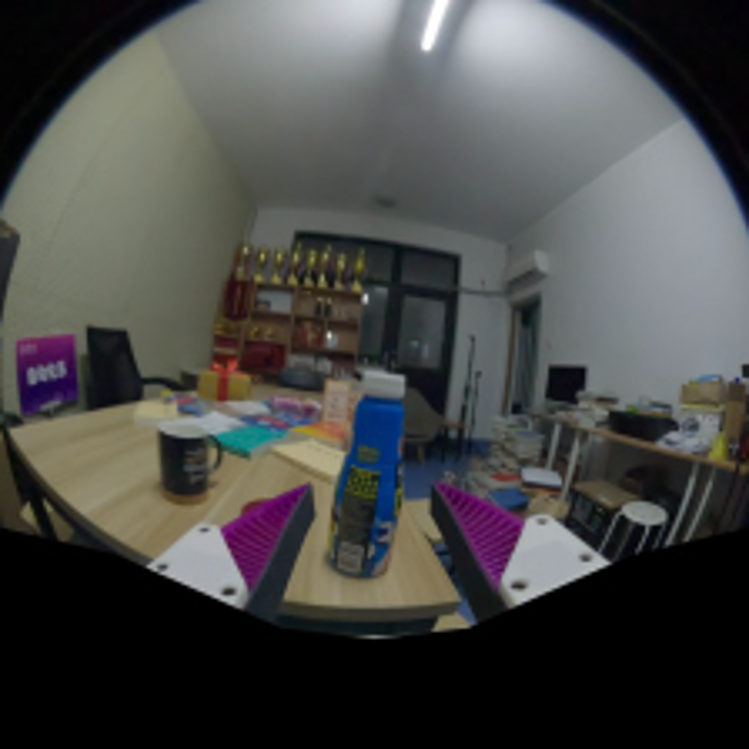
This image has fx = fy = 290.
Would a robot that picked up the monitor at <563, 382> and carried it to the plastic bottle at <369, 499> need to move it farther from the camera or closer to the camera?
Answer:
closer
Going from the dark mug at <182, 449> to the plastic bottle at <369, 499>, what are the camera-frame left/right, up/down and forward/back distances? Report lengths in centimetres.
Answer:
23.5 centimetres right, 0.3 centimetres down, 8.3 centimetres back
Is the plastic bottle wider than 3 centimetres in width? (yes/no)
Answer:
yes
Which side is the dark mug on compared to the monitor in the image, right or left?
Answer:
left
